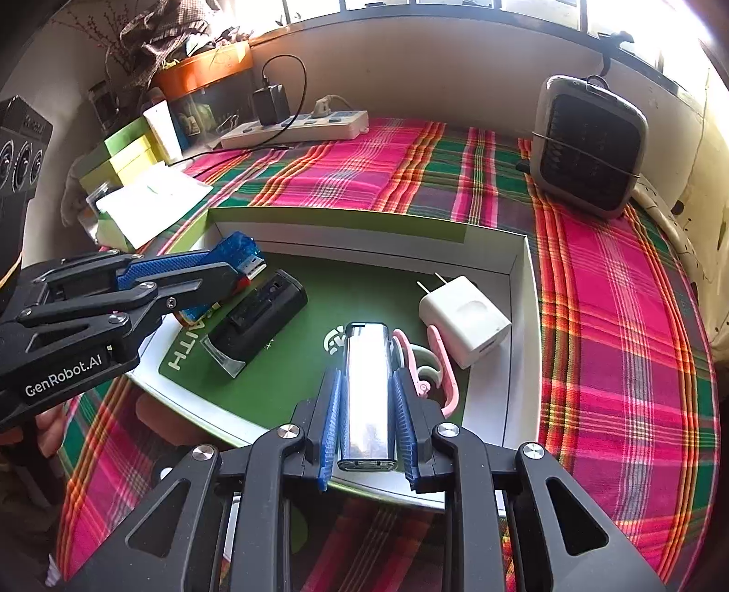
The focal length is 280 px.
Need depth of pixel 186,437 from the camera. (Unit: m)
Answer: 0.108 m
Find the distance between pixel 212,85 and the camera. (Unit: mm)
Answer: 411 mm
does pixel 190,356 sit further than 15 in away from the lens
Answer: nope
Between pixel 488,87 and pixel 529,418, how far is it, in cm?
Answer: 47.3 cm
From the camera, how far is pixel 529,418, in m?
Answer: 0.093 m
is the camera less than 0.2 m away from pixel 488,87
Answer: nope
